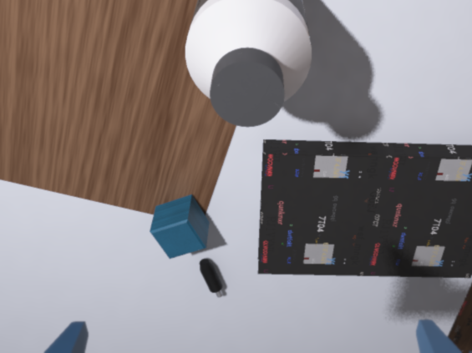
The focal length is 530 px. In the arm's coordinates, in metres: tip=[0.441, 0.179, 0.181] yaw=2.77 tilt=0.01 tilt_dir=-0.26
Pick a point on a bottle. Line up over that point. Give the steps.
Bottle: pixel (249, 37)
Spot straight below the gripper: (256, 92)
Gap right in the picture ≈ -0.003 m
Gap up in the picture ≈ 0.016 m
Picture right, in the arm's axes = (cos(yaw), sin(yaw)) = (cos(2.77), sin(2.77)) = (-0.932, 0.363)
Picture up, in the arm's axes = (-sin(yaw), cos(yaw)) = (-0.363, -0.932)
Move = gap right * picture right + gap up * picture up = -0.003 * (-0.932, 0.363) + 0.016 * (-0.363, -0.932) = (-0.003, -0.016) m
New position = tip + move = (0.441, 0.179) + (-0.003, -0.016) = (0.438, 0.163) m
Length of the move = sqrt((-0.003)^2 + (-0.016)^2) = 0.016 m
Lined up before moving (within 0.02 m)? 0.016 < 0.02, so yes
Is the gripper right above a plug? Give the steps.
Plug: pixel (210, 277)
Spot straight below the gripper: (256, 92)
Gap right in the picture ≈ -0.036 m
Gap up in the picture ≈ -0.227 m
Picture right, in the arm's axes = (cos(yaw), sin(yaw)) = (cos(2.77), sin(2.77)) = (-0.932, 0.363)
Picture up, in the arm's axes = (-sin(yaw), cos(yaw)) = (-0.363, -0.932)
Move = gap right * picture right + gap up * picture up = -0.036 * (-0.932, 0.363) + (-0.227) * (-0.363, -0.932) = (0.116, 0.198) m
New position = tip + move = (0.441, 0.179) + (0.116, 0.198) = (0.557, 0.377) m
Length of the move = sqrt(0.116^2 + 0.198^2) = 0.229 m
Lined up (within 0.02 m)? 0.229 >= 0.02, so no
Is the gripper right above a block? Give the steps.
Block: pixel (180, 227)
Spot straight below the gripper: (256, 92)
Gap right in the picture ≈ -0.053 m
Gap up in the picture ≈ -0.155 m
Picture right, in the arm's axes = (cos(yaw), sin(yaw)) = (cos(2.77), sin(2.77)) = (-0.932, 0.363)
Picture up, in the arm's axes = (-sin(yaw), cos(yaw)) = (-0.363, -0.932)
Move = gap right * picture right + gap up * picture up = -0.053 * (-0.932, 0.363) + (-0.155) * (-0.363, -0.932) = (0.106, 0.125) m
New position = tip + move = (0.441, 0.179) + (0.106, 0.125) = (0.547, 0.304) m
Length of the move = sqrt(0.106^2 + 0.125^2) = 0.164 m
Lined up (within 0.02 m)? 0.164 >= 0.02, so no
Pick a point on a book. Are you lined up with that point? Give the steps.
Book: pixel (378, 207)
Spot straight below the gripper: (256, 92)
Gap right in the picture ≈ 0.087 m
Gap up in the picture ≈ -0.147 m
Picture right, in the arm's axes = (cos(yaw), sin(yaw)) = (cos(2.77), sin(2.77)) = (-0.932, 0.363)
Picture up, in the arm's axes = (-sin(yaw), cos(yaw)) = (-0.363, -0.932)
Move = gap right * picture right + gap up * picture up = 0.087 * (-0.932, 0.363) + (-0.147) * (-0.363, -0.932) = (-0.028, 0.169) m
New position = tip + move = (0.441, 0.179) + (-0.028, 0.169) = (0.413, 0.348) m
Length of the move = sqrt((-0.028)^2 + 0.169^2) = 0.171 m
Lined up (within 0.02 m)? 0.171 >= 0.02, so no
